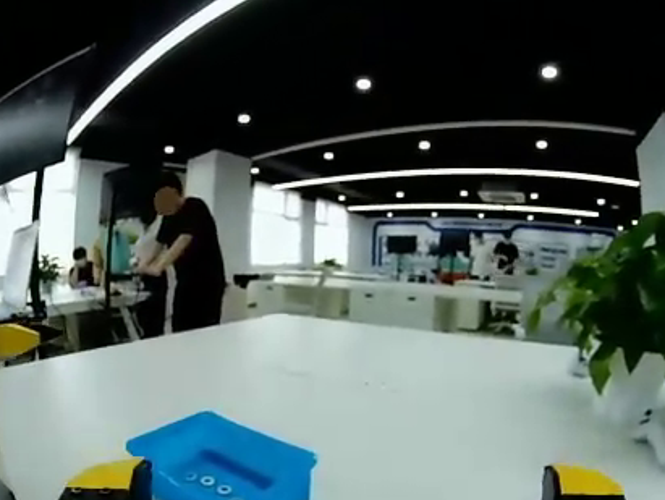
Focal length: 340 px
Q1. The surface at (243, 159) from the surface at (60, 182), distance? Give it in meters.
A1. 2.53

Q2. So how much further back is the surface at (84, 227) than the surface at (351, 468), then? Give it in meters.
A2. 3.35

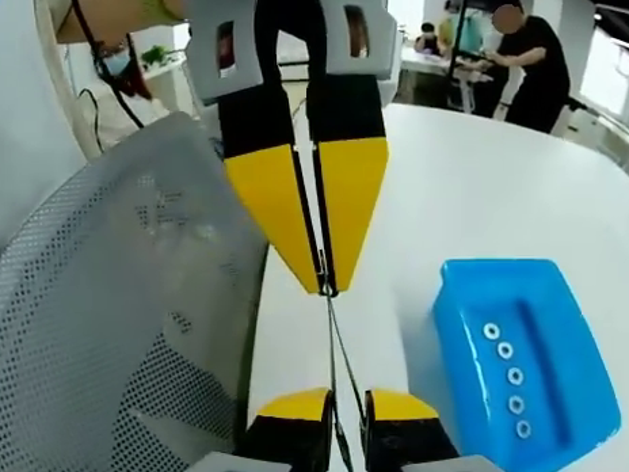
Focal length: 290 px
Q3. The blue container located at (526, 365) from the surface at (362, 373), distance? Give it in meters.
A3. 0.14

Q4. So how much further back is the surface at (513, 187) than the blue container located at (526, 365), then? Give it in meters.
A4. 0.21

